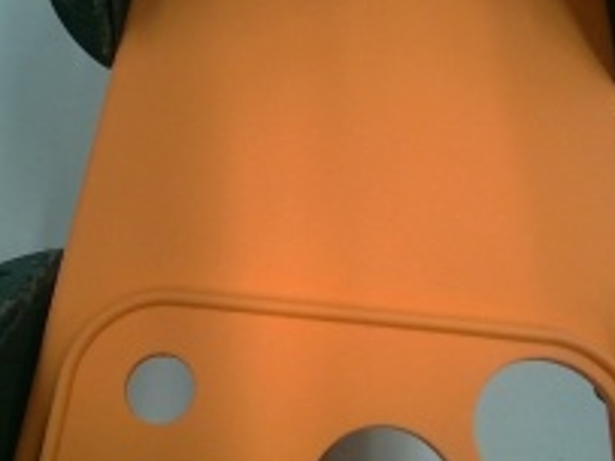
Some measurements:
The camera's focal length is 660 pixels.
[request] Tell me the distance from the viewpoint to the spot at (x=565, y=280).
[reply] Its depth is about 79 mm.
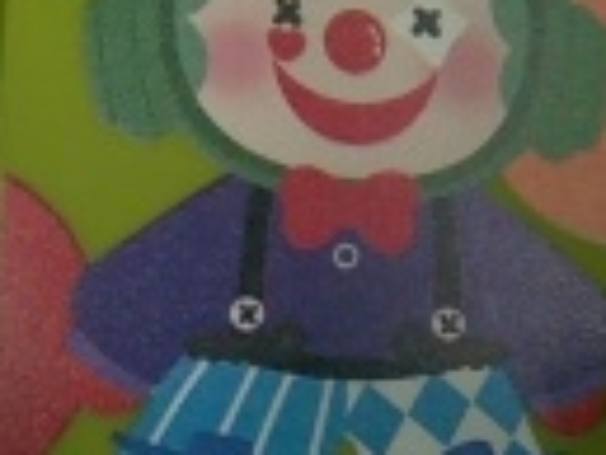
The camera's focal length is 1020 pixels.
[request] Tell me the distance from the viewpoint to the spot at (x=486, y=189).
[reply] Its depth is about 86 mm.
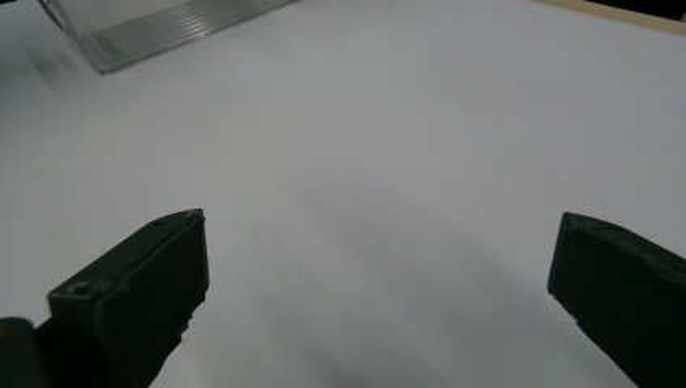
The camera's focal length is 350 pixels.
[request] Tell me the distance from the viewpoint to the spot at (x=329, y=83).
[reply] Its depth is about 272 mm.
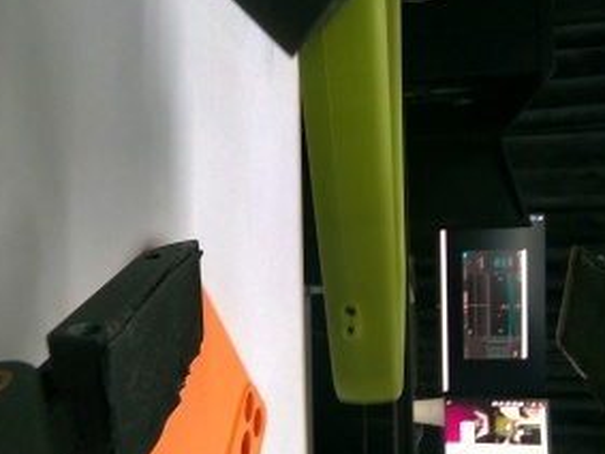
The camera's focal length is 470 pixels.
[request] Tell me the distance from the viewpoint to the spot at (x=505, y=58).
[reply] Its depth is about 1236 mm.
